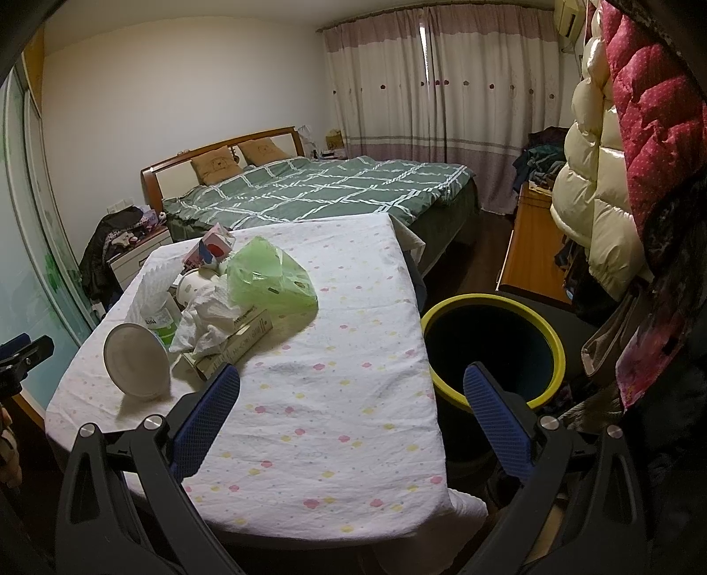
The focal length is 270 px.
the spot at 471,245 or the spot at 488,282 farther away: The spot at 471,245
camera-to-spot at 146,326 distance: 0.3 m
the spot at 487,155 observed depth: 2.4 m
distance camera to the spot at 242,67: 2.1 m
the spot at 329,120 distance to camera: 3.3 m
range to the spot at 519,304: 0.4 m
the spot at 487,155–the spot at 146,326 distance: 3.1 m
